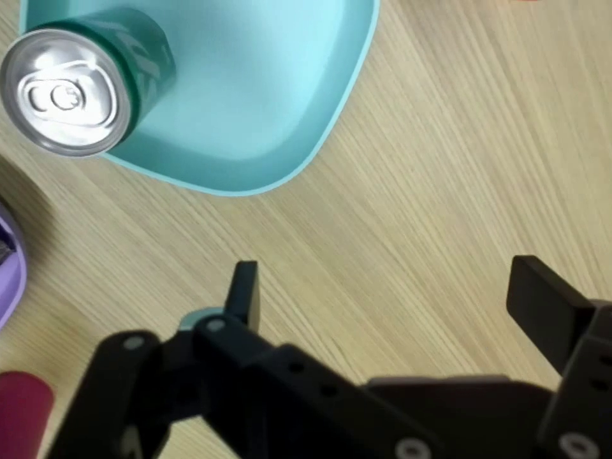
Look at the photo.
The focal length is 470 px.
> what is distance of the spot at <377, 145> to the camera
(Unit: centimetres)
33.8
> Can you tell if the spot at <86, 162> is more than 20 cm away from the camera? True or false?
true
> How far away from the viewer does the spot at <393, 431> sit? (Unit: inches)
2.9
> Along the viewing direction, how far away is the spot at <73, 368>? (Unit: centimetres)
39.7
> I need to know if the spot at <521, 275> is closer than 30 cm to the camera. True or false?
true
